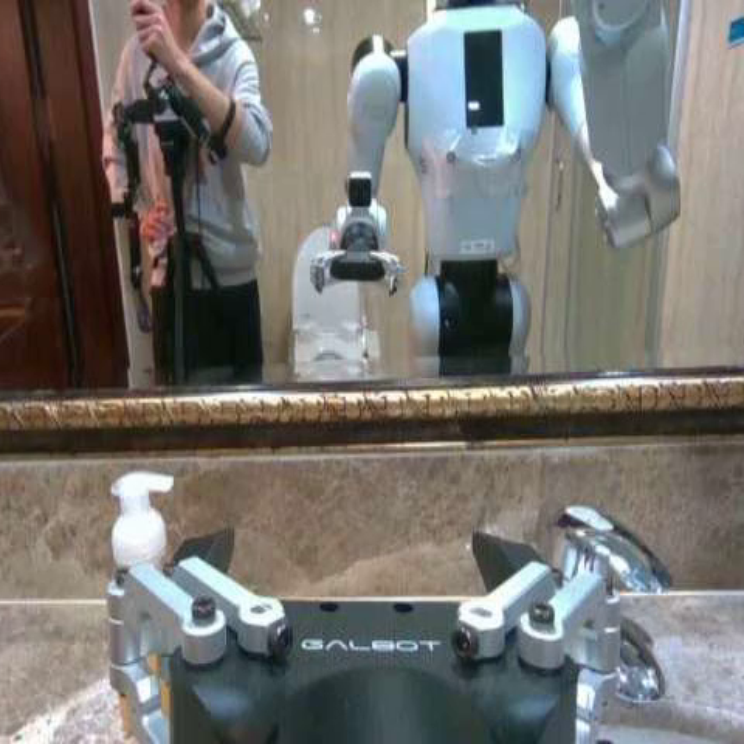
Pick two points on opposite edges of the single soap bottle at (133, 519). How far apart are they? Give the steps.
Real size ~ 3.2 cm
Opposite edges: (115, 519), (165, 521)
Size in pixels = sqrt((165 - 115)**2 + (521 - 519)**2) = 50 px
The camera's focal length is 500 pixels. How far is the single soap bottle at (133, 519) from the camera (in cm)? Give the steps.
Depth = focal length * real size / size in pixels = 500 * 3.2 / 50 = 32.0 cm
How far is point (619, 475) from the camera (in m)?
0.401
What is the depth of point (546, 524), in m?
0.414
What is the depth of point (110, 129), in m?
1.411
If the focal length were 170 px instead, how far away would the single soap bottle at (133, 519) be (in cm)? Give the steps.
Depth = focal length * real size / size in pixels = 170 * 3.2 / 50 = 10.9 cm
